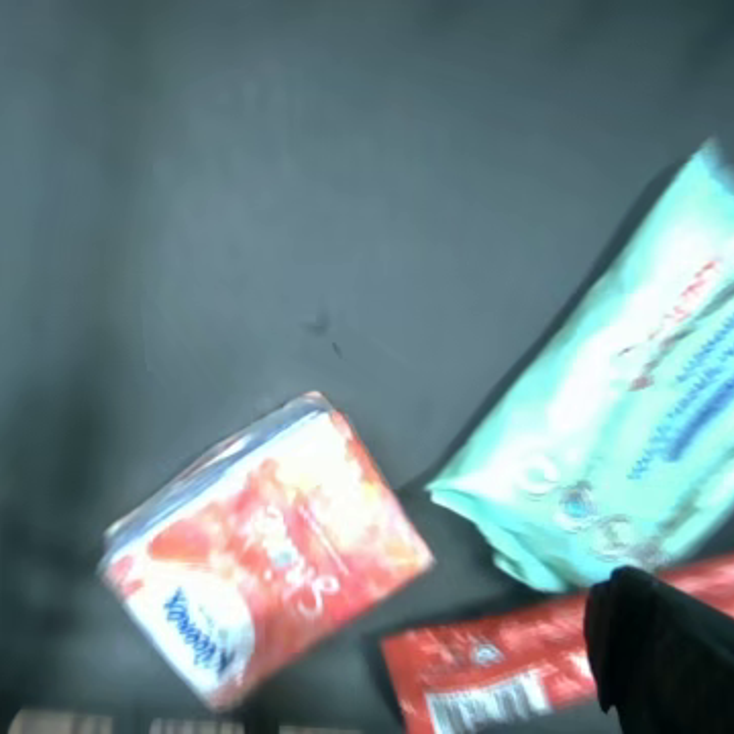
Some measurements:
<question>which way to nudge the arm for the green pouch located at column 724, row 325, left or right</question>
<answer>Right</answer>
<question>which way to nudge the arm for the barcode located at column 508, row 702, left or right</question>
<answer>Right</answer>
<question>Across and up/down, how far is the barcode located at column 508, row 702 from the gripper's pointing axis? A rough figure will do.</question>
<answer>Right 2 inches; down 4 inches</answer>
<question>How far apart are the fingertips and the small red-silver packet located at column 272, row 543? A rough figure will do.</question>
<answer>3 inches</answer>
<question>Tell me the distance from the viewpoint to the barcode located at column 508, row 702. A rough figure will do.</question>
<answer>7 inches</answer>
